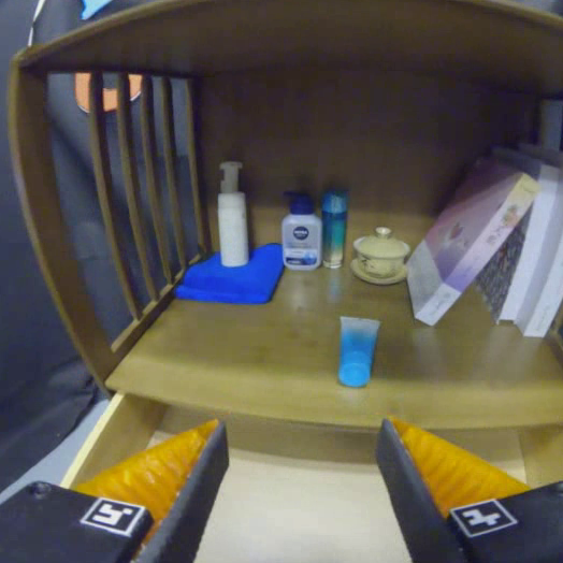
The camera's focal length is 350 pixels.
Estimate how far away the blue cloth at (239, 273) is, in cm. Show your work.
Actual size ≈ 13.5 cm
Edges: (186, 273), (280, 273)
Size in pixels = 280 − 186 = 94 px
Distance from the camera = focal length × actual size ÷ size in pixels = 350 × 13.5 ÷ 94 = 50.3 cm
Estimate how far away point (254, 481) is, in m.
0.323
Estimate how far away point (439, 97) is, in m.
0.405
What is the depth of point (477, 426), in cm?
25.8
